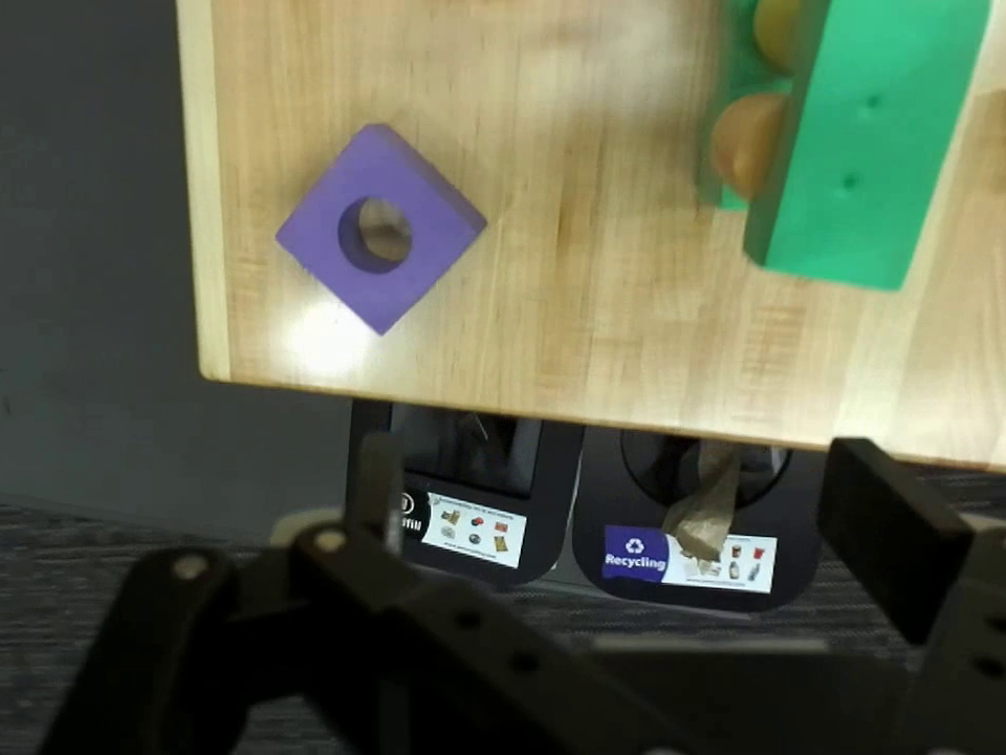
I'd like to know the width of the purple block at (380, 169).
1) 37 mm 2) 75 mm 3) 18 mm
2) 75 mm
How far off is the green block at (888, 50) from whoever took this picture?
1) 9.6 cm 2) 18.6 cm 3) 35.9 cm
2) 18.6 cm
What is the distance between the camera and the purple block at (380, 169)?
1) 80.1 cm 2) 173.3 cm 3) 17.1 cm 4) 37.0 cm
4) 37.0 cm
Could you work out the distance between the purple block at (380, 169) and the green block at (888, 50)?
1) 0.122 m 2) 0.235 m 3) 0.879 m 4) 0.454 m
2) 0.235 m
